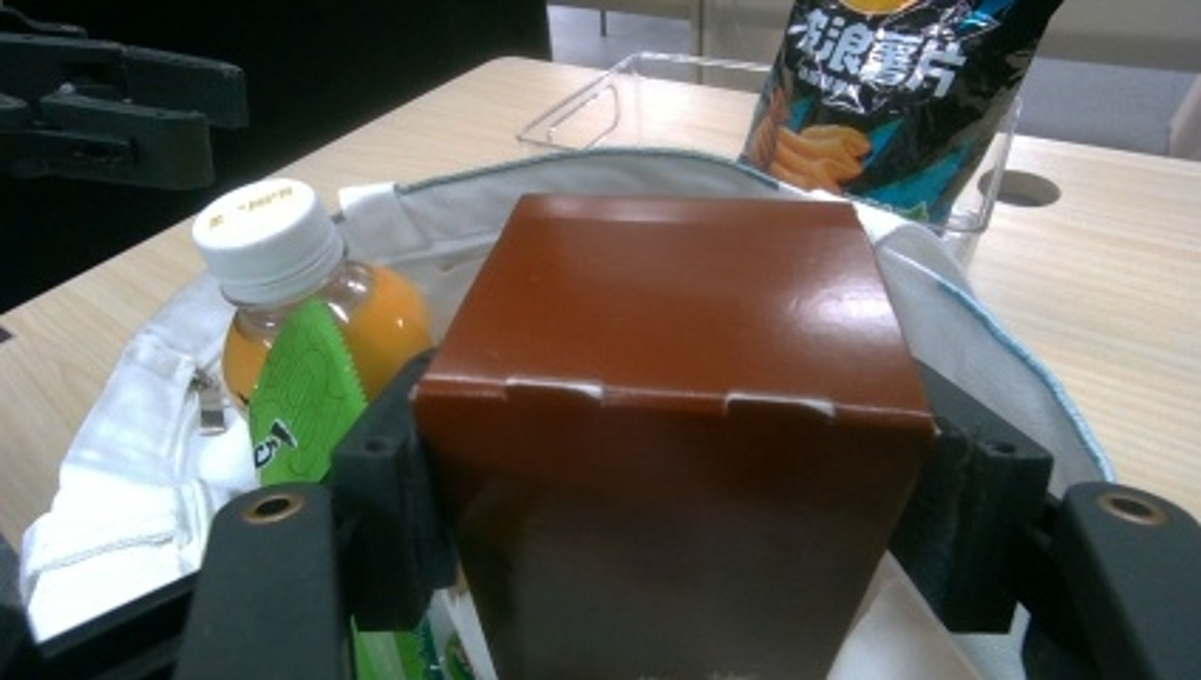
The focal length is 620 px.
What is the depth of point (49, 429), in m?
0.341
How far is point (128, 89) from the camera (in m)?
0.232
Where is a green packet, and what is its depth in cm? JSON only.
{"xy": [304, 389], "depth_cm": 13.9}
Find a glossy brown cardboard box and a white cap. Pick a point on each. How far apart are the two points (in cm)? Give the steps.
Glossy brown cardboard box: at (681, 426), depth ≈ 7.0 cm
White cap: at (270, 239), depth ≈ 14.0 cm
Gap in the image plane ≈ 9.1 cm
Depth gap = 14.0 - 7.0 = 7.0 cm
Total distance = √(gap in the image plane² + depth gap²) = √(9.1² + 7.0²) = 11.5 cm
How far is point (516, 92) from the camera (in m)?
0.626
